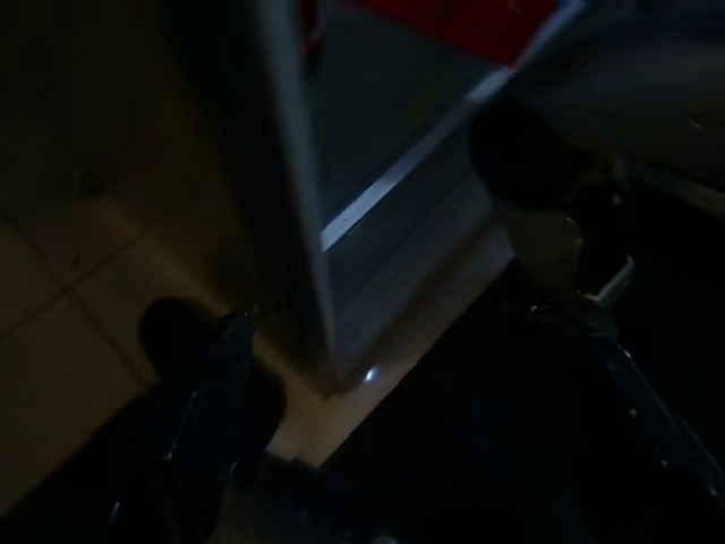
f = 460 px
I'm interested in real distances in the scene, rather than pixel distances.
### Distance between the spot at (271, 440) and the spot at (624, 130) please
52.8 cm

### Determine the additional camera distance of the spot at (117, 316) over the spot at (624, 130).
38.7 cm

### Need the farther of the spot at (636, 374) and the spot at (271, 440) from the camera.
The spot at (271, 440)

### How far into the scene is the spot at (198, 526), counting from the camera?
7.3 cm

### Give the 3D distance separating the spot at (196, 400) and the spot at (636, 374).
7.1 cm

